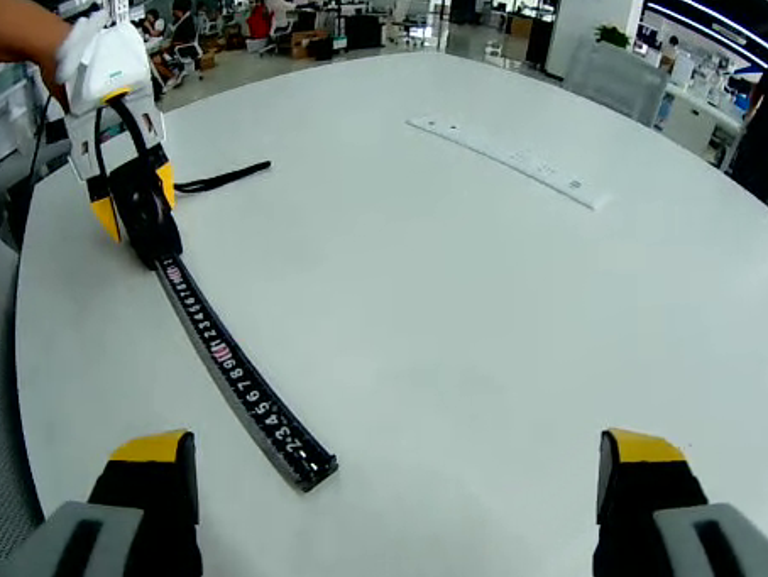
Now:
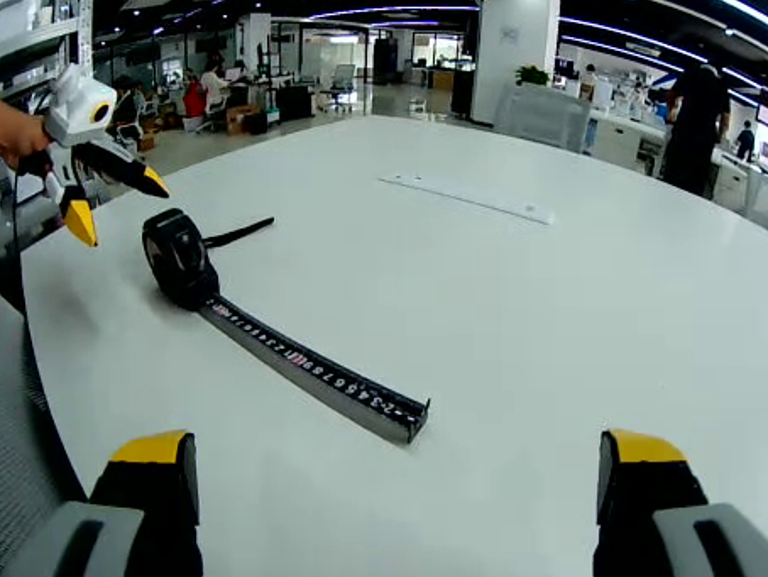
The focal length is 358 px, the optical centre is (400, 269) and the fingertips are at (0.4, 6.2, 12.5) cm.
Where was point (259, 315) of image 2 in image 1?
[209, 283]
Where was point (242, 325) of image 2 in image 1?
[186, 297]
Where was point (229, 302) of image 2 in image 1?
[184, 264]
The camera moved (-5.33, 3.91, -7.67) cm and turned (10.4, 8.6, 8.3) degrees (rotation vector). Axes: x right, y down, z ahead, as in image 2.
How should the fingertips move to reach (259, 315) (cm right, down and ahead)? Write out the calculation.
In image 1: (209, 283)
Lens distortion: too large to triangulate
Depth ≈ 30.0 cm
Right of the camera ≈ -12.5 cm
Down from the camera ≈ 4.1 cm
From the fingertips = (right, down, depth) - fingertips = (-12.5, 4.1, 30.0) - (0.4, 6.2, 12.5) = (-12.9, -2.1, 17.5) cm
Between the fingers? no
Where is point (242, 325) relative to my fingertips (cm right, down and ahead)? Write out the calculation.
In image 1: (186, 297)
Lens distortion: too large to triangulate
Depth ≈ 27.5 cm
Right of the camera ≈ -13.1 cm
Down from the camera ≈ 4.7 cm
From the fingertips = (right, down, depth) - fingertips = (-13.1, 4.7, 27.5) - (0.4, 6.2, 12.5) = (-13.5, -1.5, 15.0) cm
Between the fingers? no
